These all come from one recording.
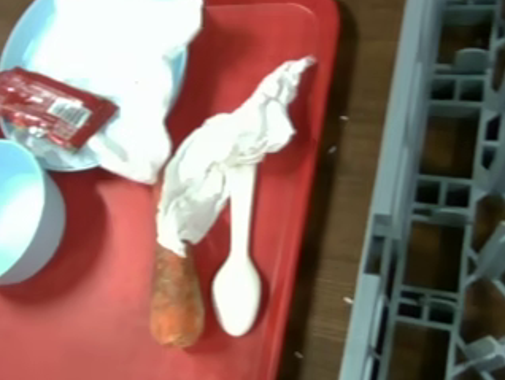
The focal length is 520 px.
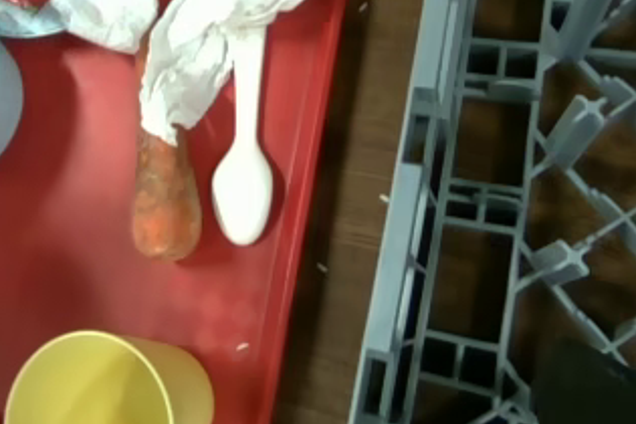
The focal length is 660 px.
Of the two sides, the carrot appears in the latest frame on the left.
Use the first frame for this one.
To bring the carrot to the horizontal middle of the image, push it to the right.
